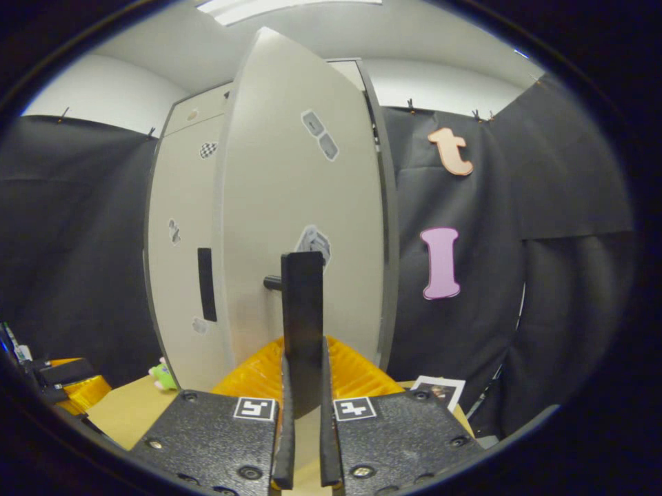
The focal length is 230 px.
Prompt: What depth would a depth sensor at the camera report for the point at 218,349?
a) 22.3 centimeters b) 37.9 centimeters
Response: b)

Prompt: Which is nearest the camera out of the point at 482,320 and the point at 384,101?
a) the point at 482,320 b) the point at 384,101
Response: a)

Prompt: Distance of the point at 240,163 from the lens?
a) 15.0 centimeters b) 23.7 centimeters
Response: a)

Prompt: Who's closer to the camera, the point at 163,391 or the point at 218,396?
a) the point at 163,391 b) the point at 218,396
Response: b)

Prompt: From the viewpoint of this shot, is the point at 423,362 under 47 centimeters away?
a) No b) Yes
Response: a)

